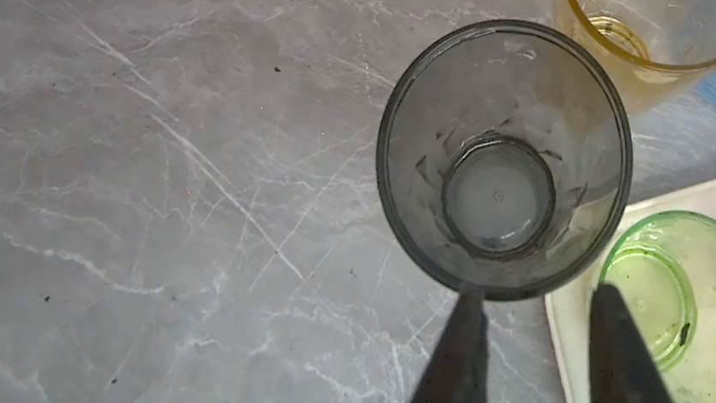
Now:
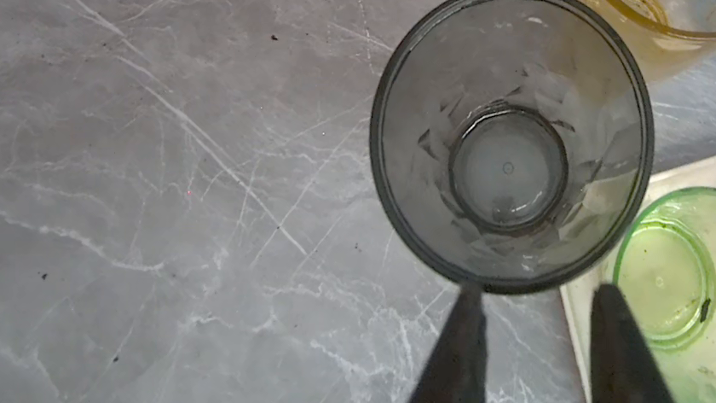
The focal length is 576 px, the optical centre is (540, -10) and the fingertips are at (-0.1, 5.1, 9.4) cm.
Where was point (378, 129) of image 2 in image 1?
[383, 150]
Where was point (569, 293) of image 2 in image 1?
[555, 317]
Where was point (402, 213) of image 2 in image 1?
[405, 226]
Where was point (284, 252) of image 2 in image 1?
[281, 276]
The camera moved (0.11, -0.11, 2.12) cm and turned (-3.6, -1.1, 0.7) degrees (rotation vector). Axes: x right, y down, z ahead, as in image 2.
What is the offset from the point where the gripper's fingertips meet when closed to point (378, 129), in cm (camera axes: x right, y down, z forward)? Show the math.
Same point in image 1: (383, 150)
Lens distortion: small
Without the rotation = (383, 150) rotated by (3.6, 1.1, -0.7) degrees = (399, 113)
Disparity in x = 399 - 378 = 21 px
Pixels from centre = 399 - 540 = -141 px
Depth = (focal length * move right - pixels from centre * move ahead) / disparity = (576 * 0.11 - (-141) * 2.12) / 21 = (63.36 - (-298.92)) / 21 = 362.28 / 21 = 17.3 cm
Right of the camera: about -4.8 cm
Down from the camera: about 3.9 cm
Offset = (right, down, depth) - fingertips = (-4.8, 3.9, 17.3) - (-0.1, 5.1, 9.4) = (-4.7, -1.2, 7.9) cm
Between the fingers? no
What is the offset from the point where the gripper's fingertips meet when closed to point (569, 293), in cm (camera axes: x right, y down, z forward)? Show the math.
Same point in image 1: (555, 317)
Lens distortion: small, but non-square pixels can throw off triangulation
Depth by eye: about 27.3 cm
Right of the camera: about 1.4 cm
Down from the camera: about 13.4 cm
Offset = (right, down, depth) - fingertips = (1.4, 13.4, 27.3) - (-0.1, 5.1, 9.4) = (1.5, 8.3, 17.9) cm
Between the fingers? no
